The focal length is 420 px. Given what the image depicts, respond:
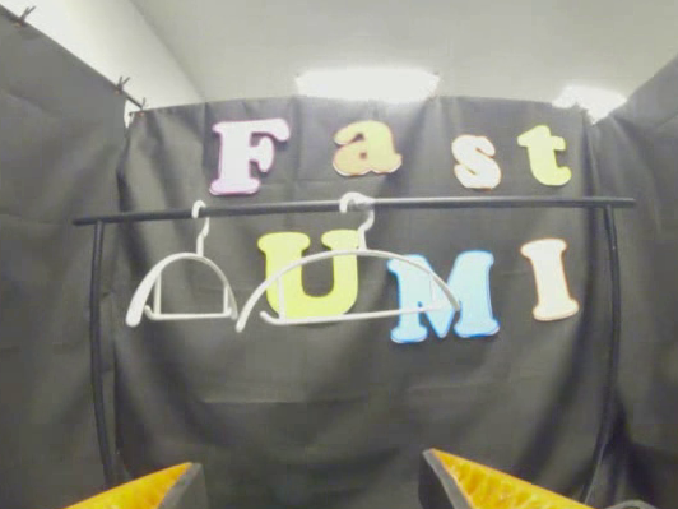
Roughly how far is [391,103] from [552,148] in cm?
61.4

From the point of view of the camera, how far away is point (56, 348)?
969 millimetres

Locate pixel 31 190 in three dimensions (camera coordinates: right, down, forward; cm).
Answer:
(-89.8, -21.6, 93.4)

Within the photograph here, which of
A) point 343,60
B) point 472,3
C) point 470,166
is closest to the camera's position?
point 470,166

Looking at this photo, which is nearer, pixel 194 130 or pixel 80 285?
pixel 80 285

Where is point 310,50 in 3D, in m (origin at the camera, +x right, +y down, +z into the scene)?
(-0.176, -1.654, 2.574)

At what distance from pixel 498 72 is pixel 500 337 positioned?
2.515 m

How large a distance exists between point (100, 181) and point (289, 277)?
79.4cm

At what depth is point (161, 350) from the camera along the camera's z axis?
46.39 inches

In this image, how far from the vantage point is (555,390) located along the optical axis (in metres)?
1.041

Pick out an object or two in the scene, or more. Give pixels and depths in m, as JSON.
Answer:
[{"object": "garment rail", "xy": [358, 207], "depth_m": 0.621}]

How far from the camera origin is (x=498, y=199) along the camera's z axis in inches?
24.28

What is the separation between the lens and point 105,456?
593 millimetres

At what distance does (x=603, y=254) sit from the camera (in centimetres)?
112.1

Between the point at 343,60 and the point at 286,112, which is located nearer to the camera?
the point at 286,112

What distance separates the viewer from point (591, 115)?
126.0cm

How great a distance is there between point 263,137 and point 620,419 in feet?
5.347

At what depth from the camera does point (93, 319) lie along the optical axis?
638mm
